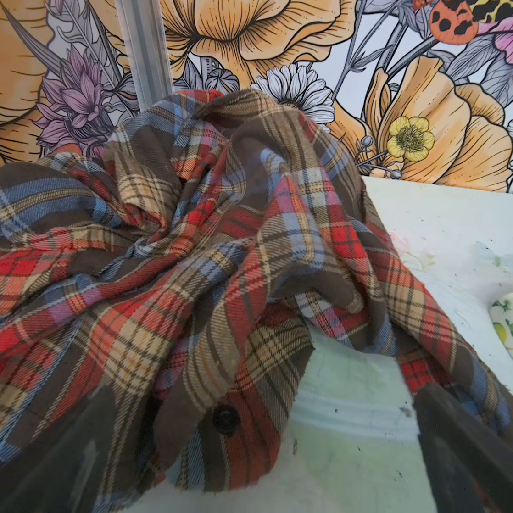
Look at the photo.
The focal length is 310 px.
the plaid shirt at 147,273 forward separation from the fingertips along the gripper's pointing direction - 7.0 cm
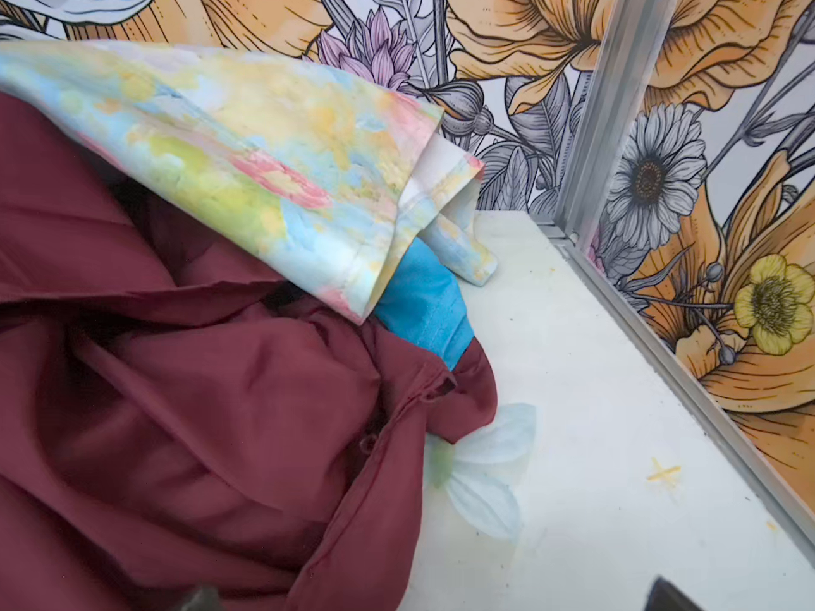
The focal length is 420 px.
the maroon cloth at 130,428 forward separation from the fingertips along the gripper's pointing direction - 4.3 cm
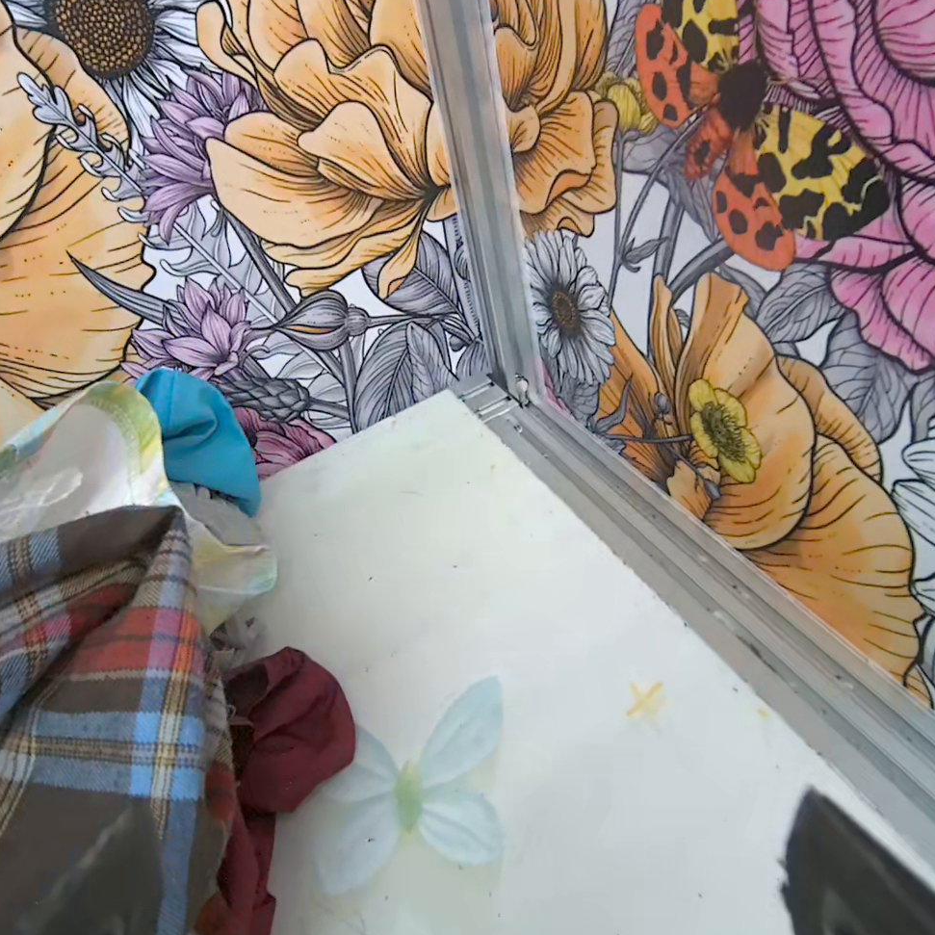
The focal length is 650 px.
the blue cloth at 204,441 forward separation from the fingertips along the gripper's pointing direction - 31.7 cm
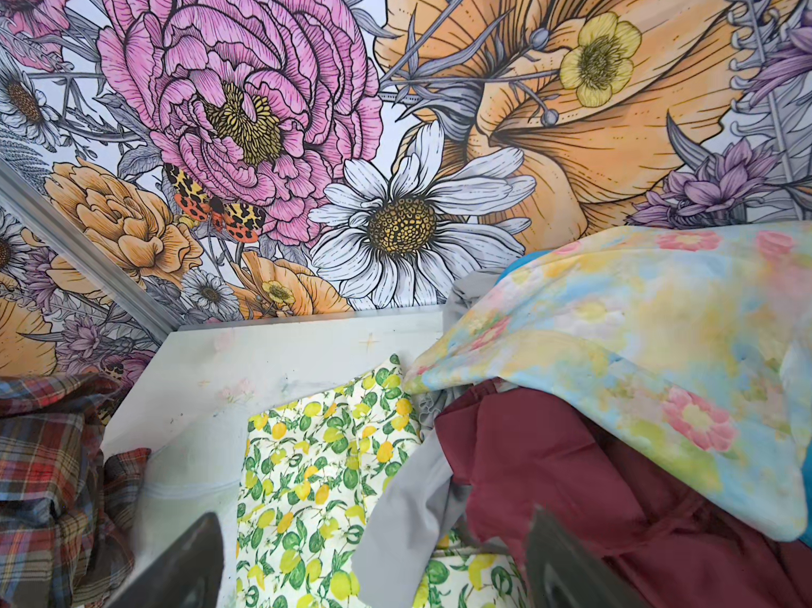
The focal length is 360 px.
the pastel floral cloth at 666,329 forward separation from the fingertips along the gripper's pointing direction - 17.5 cm
